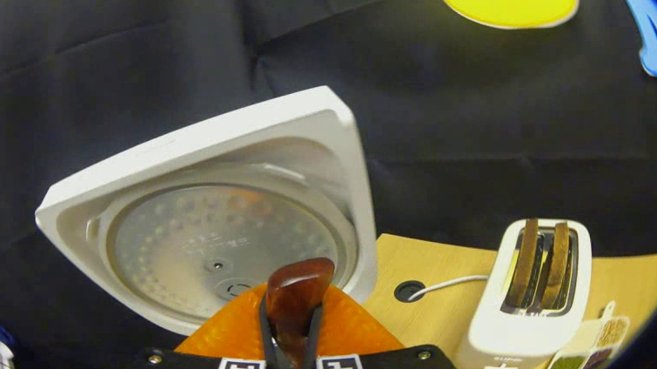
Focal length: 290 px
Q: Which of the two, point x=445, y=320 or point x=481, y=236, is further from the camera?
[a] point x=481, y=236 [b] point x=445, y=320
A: a
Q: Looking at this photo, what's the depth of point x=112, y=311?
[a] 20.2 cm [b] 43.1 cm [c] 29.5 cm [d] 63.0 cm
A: d
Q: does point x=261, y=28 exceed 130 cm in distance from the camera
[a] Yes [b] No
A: b
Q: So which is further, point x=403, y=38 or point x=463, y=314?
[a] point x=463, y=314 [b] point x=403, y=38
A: b
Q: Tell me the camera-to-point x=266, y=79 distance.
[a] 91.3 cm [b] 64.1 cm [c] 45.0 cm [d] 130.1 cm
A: b
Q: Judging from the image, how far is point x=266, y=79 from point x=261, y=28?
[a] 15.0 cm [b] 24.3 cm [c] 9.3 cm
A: a
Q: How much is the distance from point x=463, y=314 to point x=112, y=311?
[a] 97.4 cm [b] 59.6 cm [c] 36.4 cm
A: a
